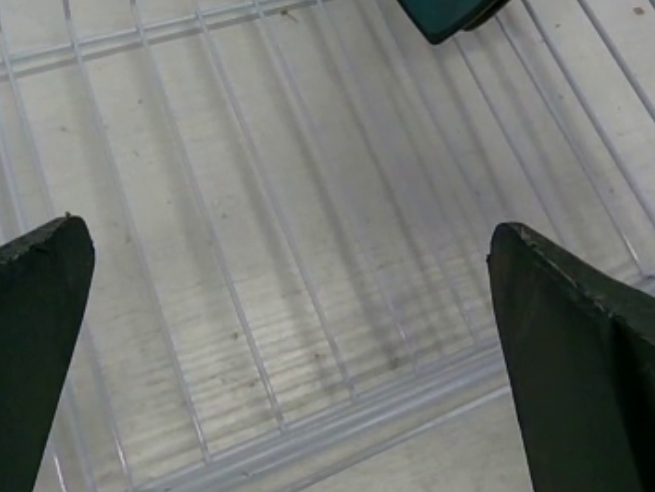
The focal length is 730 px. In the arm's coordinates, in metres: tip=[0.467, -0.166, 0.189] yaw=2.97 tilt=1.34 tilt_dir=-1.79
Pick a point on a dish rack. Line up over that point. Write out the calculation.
Dish rack: pixel (143, 36)
Going straight down, the gripper lands at: (223, 375)
Error right in the picture ≈ -0.049 m
Error up in the picture ≈ 0.157 m
Picture right, in the arm's axes = (cos(yaw), sin(yaw)) = (cos(2.97), sin(2.97)) = (-0.985, 0.171)
Picture up, in the arm's axes = (-sin(yaw), cos(yaw)) = (-0.171, -0.985)
Move = error right × picture right + error up × picture up = -0.049 × (-0.985, 0.171) + 0.157 × (-0.171, -0.985) = (0.021, -0.163) m
Goal = tip + move = (0.467, -0.166) + (0.021, -0.163) = (0.488, -0.329) m
Distance to move = √(0.021² + (-0.163)²) = 0.164 m
Lined up already (within 0.02 m)? 0.164 ≥ 0.02, so no
